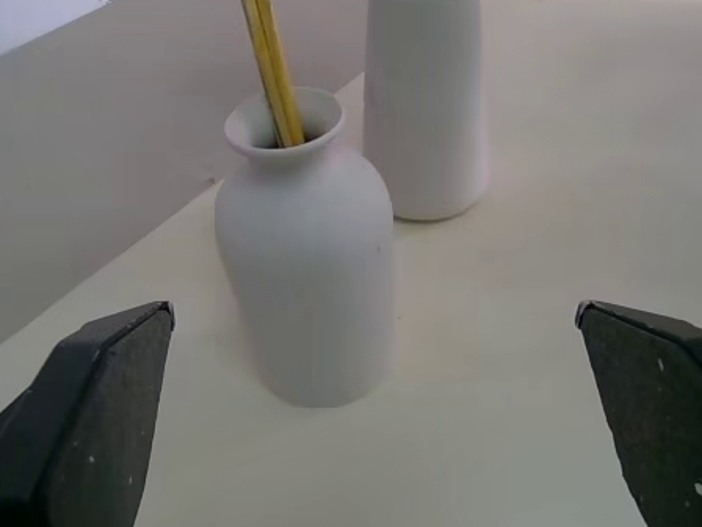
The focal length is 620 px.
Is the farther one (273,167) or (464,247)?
(464,247)

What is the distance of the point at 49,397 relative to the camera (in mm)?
65

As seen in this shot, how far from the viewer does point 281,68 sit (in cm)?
23.6

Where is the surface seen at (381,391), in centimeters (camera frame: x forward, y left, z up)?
(30.3, -1.5, -6.3)

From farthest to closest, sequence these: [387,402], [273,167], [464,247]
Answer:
[464,247], [387,402], [273,167]

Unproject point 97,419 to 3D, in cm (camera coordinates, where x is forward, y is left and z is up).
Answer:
(6.8, 2.9, -1.8)

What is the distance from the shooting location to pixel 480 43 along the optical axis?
339 mm

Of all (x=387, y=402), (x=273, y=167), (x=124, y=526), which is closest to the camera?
(x=124, y=526)

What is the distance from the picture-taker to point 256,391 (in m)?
0.308

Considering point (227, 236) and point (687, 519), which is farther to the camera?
point (227, 236)

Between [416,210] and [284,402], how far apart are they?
0.145 metres

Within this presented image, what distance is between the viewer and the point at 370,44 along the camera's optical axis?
33.6cm

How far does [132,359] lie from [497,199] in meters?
0.346

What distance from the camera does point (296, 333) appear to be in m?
0.262

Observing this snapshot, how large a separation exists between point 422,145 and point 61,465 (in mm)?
314

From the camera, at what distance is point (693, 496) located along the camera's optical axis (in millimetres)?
75

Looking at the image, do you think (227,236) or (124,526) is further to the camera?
(227,236)

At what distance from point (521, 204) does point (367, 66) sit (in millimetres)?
131

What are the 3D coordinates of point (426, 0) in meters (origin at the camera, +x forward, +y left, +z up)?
(0.305, -0.037, 0.128)

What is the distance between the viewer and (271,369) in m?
0.284

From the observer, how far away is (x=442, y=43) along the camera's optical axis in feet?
1.047

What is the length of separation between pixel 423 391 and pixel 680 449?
0.226m

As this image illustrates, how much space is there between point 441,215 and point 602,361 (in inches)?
11.37
